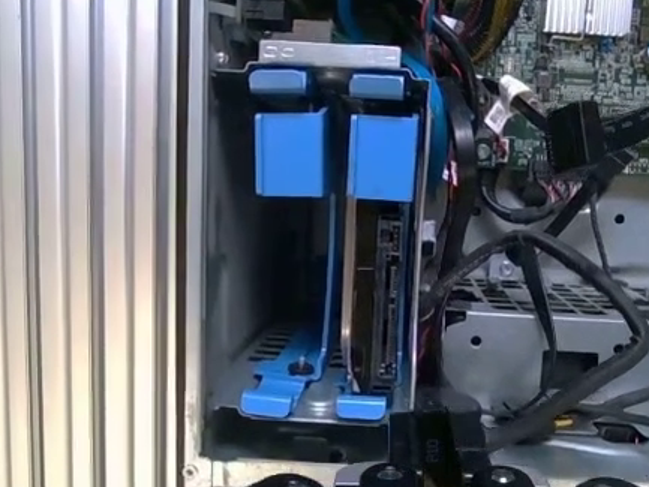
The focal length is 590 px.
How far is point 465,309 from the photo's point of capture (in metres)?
0.25

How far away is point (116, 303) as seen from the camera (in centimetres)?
36.8

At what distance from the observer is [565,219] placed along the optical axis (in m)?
0.30

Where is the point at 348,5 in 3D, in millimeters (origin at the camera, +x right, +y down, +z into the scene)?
(10, -98, 244)

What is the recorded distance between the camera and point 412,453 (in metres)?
0.13

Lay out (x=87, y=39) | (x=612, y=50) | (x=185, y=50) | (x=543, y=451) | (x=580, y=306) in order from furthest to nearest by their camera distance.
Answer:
(x=87, y=39)
(x=612, y=50)
(x=580, y=306)
(x=543, y=451)
(x=185, y=50)

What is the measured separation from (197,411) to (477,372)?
120 mm

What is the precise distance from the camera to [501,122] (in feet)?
0.76

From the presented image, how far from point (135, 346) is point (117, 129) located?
0.424 ft

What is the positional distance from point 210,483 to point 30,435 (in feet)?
0.80

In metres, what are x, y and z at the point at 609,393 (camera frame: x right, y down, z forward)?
(0.117, 0.062, 0.232)

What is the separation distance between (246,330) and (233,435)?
0.213 ft

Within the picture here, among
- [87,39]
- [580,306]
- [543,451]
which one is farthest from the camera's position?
[87,39]

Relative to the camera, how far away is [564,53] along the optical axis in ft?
0.99

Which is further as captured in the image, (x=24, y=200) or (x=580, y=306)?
(x=24, y=200)

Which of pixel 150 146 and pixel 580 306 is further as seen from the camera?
pixel 150 146

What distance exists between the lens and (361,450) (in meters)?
0.19

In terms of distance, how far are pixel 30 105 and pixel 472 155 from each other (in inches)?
10.67

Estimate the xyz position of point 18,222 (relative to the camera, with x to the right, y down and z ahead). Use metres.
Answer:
(-0.180, -0.012, 0.369)

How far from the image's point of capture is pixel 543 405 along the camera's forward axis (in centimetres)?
21.8

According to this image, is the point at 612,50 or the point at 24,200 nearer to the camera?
the point at 612,50

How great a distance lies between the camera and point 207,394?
201 millimetres

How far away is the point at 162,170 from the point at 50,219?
0.07 m
